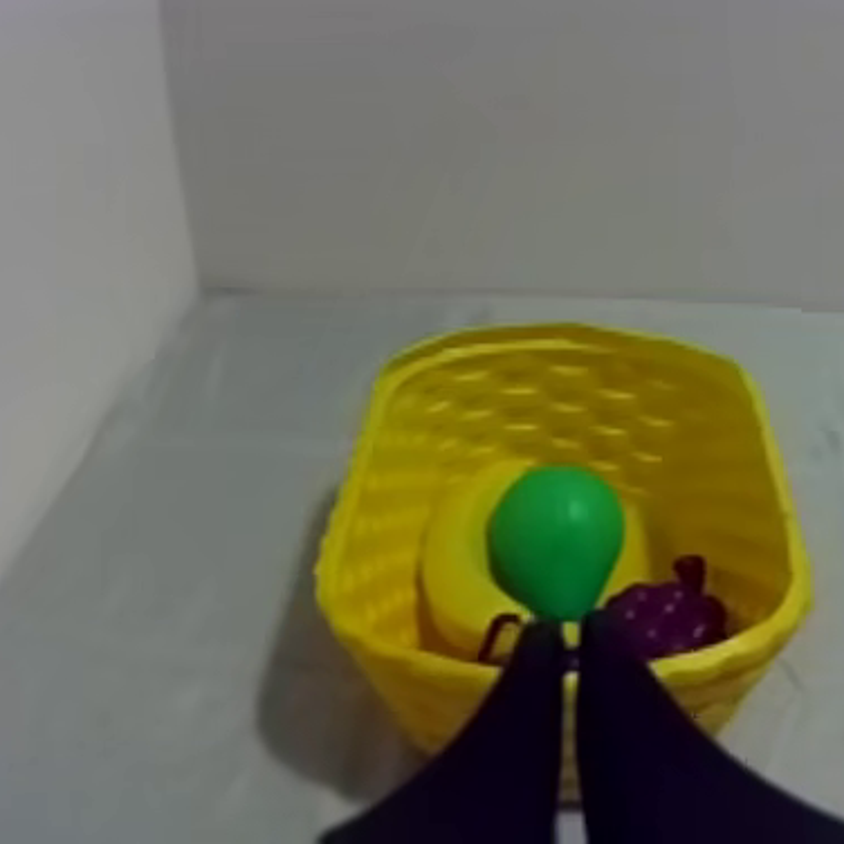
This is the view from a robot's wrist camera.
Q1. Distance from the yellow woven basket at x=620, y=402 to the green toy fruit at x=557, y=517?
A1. approx 8.8 cm

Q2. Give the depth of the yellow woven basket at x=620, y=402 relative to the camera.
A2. Looks like 46.5 cm.

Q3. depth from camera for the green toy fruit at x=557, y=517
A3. Looks like 40.6 cm.

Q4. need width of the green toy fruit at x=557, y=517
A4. Around 6.4 cm across.

